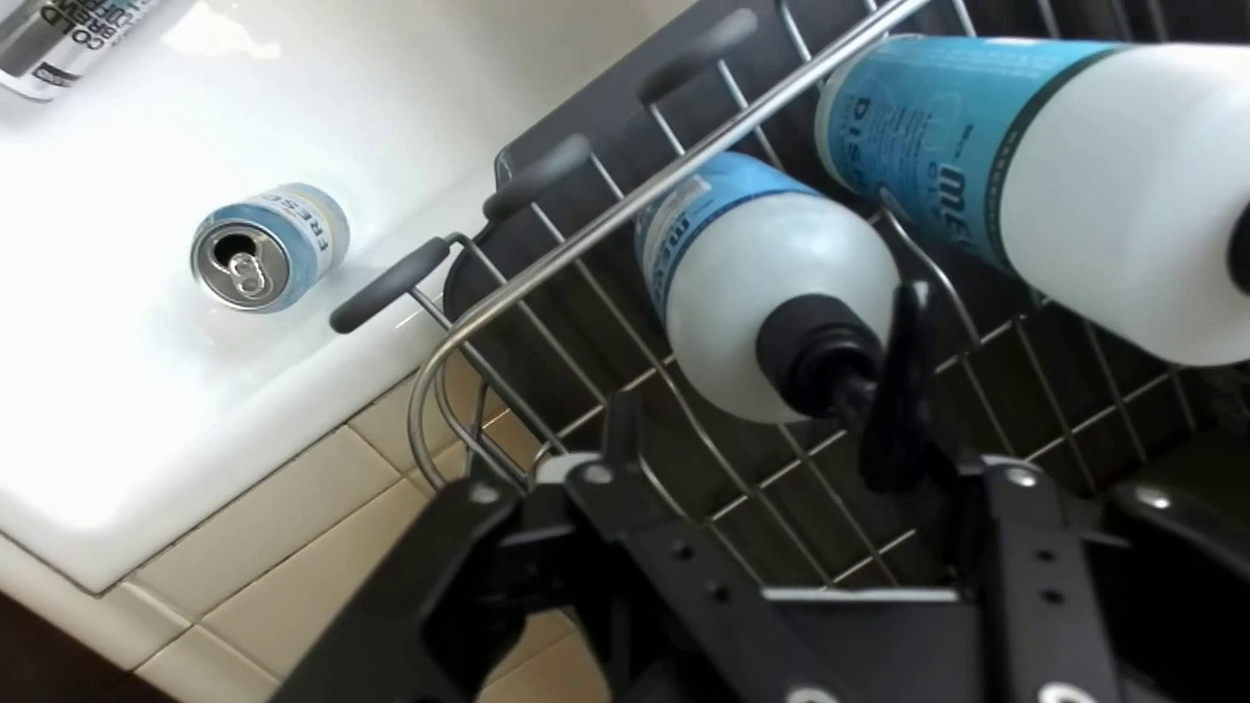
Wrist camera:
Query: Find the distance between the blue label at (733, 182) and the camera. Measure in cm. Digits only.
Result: 22.2
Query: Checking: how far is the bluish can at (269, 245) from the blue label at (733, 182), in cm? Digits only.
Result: 30.2
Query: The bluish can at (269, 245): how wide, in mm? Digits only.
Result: 65
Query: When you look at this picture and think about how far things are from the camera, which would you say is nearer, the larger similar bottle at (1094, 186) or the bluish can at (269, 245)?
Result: larger similar bottle
